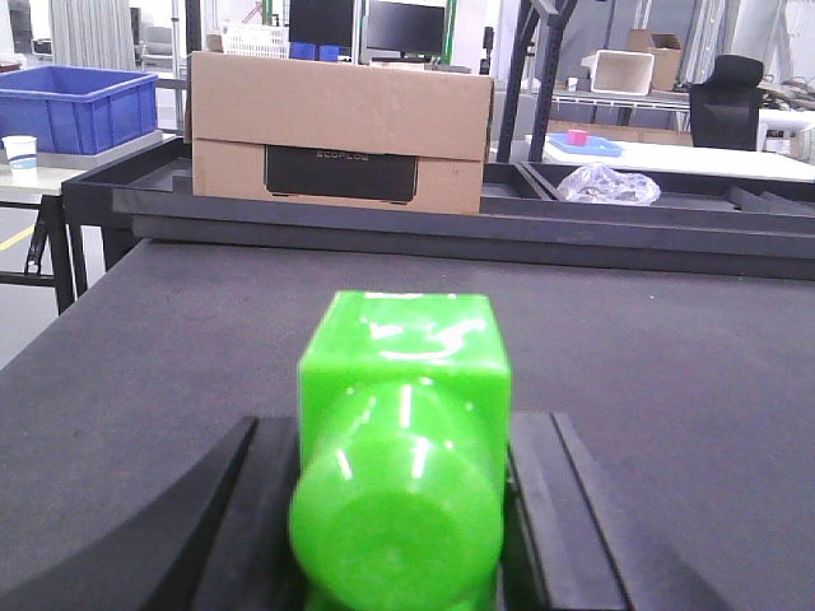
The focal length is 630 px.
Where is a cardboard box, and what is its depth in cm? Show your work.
Position in the image: (338, 134)
Edge pixels: (192, 125), (488, 143)
Size in pixels = sqrt((488 - 192)^2 + (143 - 125)^2) = 297 px
Actual size ≈ 44.6 cm
Distance from the camera = focal length * actual size / size in pixels = 630 * 44.6 / 297 = 94.6 cm
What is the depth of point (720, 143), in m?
2.79
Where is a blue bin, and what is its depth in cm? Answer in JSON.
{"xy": [70, 107], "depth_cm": 143.5}
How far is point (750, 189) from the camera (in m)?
1.92
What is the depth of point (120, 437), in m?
0.56
